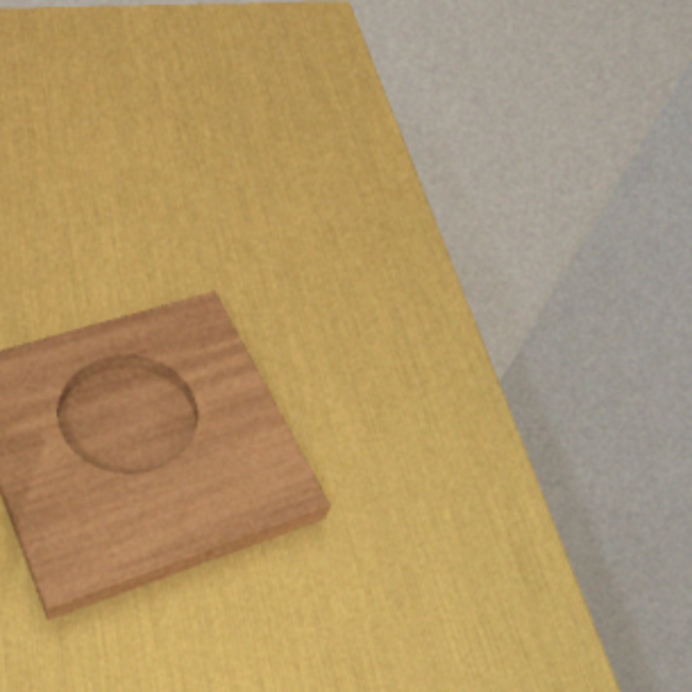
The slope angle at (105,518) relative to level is 0°.
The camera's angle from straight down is 38°.
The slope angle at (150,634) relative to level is 0°.
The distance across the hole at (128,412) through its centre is 4 cm.
